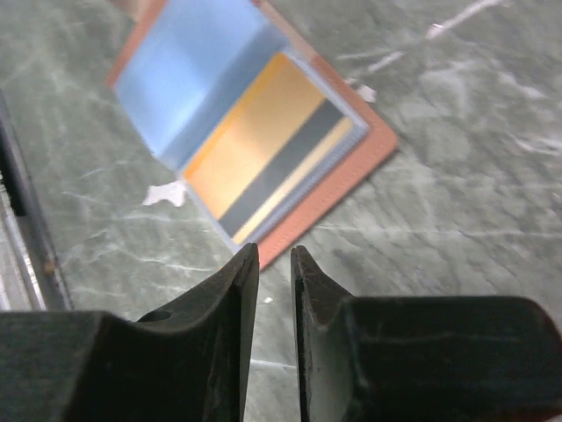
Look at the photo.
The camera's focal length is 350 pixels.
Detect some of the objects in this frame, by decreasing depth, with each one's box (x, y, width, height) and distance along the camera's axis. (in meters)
- black metal frame: [0, 92, 73, 218], 0.279 m
- orange and blue book: [108, 0, 289, 267], 0.172 m

